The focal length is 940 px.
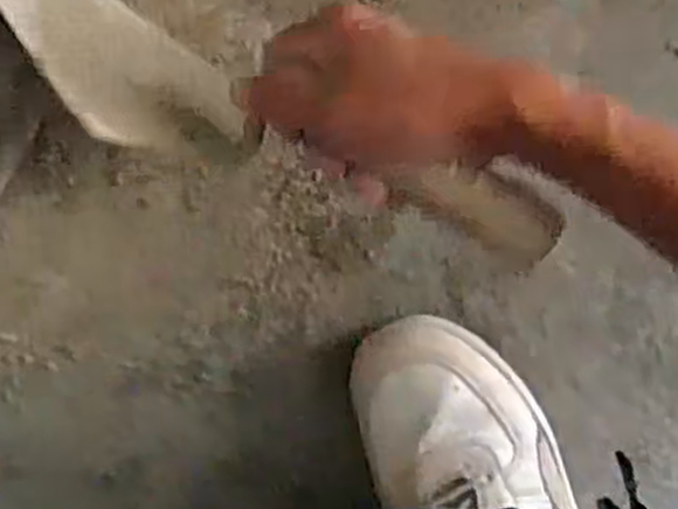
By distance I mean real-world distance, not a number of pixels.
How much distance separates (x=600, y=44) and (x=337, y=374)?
0.792 ft

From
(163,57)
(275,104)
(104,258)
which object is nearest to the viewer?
(275,104)

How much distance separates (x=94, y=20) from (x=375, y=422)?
25.8cm

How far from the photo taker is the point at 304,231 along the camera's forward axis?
0.543 m

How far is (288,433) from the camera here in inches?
21.88

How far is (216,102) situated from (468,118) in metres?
0.168

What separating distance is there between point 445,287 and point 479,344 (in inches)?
1.72

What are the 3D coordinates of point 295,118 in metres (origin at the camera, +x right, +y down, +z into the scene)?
(-0.019, -0.060, 0.413)

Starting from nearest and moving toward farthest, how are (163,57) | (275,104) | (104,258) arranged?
(275,104) → (163,57) → (104,258)

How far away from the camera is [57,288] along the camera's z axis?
548 millimetres

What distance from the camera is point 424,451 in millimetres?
509

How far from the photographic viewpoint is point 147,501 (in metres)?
0.562

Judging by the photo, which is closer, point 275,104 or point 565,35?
point 275,104

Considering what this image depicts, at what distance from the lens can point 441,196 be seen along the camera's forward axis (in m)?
0.412

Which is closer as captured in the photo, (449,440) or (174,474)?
(449,440)

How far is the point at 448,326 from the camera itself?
51.8 centimetres

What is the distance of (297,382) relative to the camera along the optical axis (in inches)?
21.79

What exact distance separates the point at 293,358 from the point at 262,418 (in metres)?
0.040

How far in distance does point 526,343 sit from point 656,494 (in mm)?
122

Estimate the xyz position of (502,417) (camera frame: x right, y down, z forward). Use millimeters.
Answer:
(89, 88, 513)

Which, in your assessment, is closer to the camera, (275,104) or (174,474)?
(275,104)

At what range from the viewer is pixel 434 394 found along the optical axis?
0.512 meters

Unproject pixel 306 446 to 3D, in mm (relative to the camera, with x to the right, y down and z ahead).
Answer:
(-19, 113, 555)
